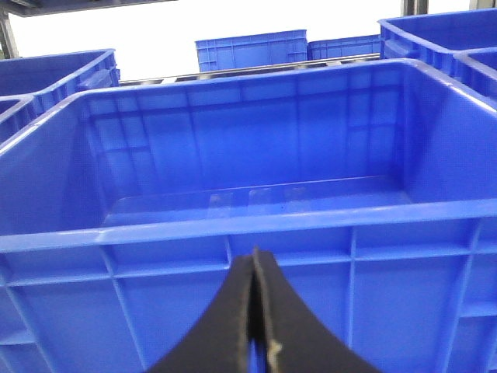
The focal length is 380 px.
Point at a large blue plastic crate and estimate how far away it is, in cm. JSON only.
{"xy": [285, 47], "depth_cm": 138.8}
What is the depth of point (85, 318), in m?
0.236
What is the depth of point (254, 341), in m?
0.100
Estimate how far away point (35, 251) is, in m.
0.210
